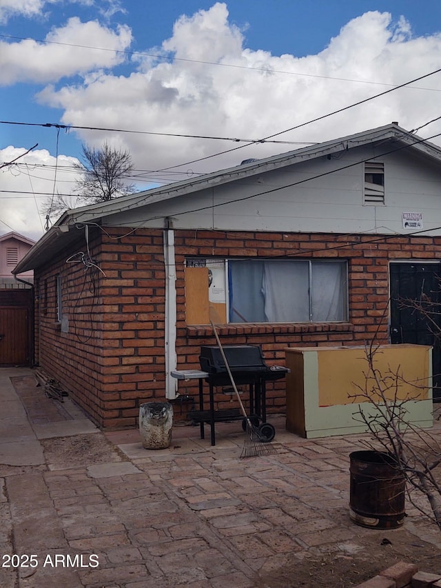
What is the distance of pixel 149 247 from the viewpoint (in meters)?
8.48

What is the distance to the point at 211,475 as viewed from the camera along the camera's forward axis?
614 centimetres

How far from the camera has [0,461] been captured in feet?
22.4

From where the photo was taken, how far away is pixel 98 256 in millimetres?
8422

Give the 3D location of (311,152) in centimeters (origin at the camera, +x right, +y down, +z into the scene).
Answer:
(134, -209, 885)

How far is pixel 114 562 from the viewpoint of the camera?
4.11 meters

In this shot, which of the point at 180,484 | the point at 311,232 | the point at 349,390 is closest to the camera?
the point at 180,484

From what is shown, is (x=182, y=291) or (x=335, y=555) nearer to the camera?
(x=335, y=555)

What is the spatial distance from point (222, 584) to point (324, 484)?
2.22m

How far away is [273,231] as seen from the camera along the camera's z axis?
30.1ft

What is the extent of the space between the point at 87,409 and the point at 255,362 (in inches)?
134

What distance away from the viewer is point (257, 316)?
9.30 m

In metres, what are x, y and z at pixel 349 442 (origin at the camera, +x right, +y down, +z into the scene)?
(1.60, 1.85, 7.44)

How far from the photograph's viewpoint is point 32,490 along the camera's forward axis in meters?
5.75

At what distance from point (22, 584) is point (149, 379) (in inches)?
183

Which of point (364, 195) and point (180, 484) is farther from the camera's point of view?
point (364, 195)

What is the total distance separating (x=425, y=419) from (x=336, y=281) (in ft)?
8.48

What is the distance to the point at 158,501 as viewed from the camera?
5.35 meters

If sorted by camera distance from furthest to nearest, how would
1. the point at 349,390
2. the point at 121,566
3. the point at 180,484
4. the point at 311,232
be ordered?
the point at 311,232, the point at 349,390, the point at 180,484, the point at 121,566

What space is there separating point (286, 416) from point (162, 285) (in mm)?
2514

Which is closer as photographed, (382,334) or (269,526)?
(269,526)

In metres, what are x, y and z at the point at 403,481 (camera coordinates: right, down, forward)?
(1.41, 1.44, 4.61)

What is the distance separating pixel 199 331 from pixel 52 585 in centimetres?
502
